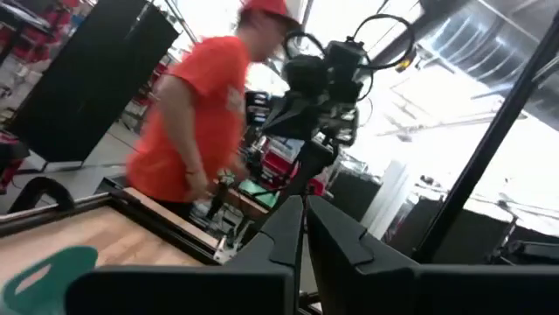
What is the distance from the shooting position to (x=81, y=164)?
306.4 cm

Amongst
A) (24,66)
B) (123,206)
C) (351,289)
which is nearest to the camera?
(351,289)

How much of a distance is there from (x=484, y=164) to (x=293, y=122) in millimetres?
583

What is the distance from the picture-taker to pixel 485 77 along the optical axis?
237.2 centimetres

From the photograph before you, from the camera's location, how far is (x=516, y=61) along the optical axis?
2.170 m

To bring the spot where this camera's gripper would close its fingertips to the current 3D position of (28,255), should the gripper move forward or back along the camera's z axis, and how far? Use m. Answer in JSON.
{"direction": "forward", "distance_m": 0.294}

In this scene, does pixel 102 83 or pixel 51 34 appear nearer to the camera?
pixel 102 83

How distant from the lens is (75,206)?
54.8 centimetres

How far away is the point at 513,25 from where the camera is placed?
6.756 ft

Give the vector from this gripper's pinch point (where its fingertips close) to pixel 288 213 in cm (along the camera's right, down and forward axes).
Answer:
(-0.8, -0.3, -2.4)

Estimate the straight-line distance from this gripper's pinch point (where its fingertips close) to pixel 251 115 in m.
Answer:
0.368

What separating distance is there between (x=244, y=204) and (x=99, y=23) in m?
2.203

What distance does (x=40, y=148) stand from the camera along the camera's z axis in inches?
100.28

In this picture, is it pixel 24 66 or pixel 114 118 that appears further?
pixel 24 66

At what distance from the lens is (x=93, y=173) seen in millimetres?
3003

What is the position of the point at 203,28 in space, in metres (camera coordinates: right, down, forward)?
(-1.346, -2.256, 4.833)

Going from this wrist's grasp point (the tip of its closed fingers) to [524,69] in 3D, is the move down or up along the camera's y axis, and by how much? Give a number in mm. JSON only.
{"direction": "up", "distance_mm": 250}

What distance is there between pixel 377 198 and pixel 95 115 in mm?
4359

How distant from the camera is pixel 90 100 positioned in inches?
101.42

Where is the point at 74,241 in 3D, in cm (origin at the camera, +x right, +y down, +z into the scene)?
(-35.8, 14.2, 48.5)

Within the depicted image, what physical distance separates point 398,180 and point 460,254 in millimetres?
2507

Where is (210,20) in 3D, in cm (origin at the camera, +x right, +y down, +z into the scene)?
(-121.4, -239.7, 484.4)

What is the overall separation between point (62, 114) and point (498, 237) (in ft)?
12.954

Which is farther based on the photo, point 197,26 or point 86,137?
point 197,26

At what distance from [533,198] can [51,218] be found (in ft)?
15.679

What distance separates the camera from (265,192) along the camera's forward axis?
1.885 metres

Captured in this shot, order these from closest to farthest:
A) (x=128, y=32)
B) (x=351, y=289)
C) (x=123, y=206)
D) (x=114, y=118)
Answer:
(x=351, y=289) → (x=123, y=206) → (x=128, y=32) → (x=114, y=118)
